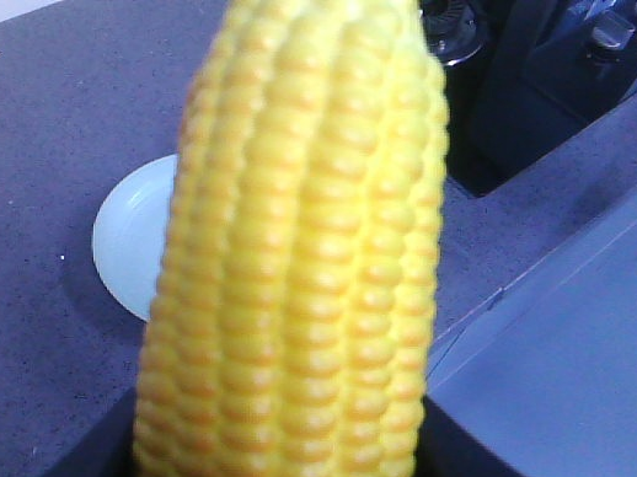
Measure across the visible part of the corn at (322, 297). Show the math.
True size ≈ 4.3 cm
Edge pixels: (157, 285), (434, 306)
Apparent size = sqrt((434 - 157)^2 + (306 - 285)^2) = 278 px
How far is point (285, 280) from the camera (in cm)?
8.2
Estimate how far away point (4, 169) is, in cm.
59.7
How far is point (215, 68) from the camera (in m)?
0.087
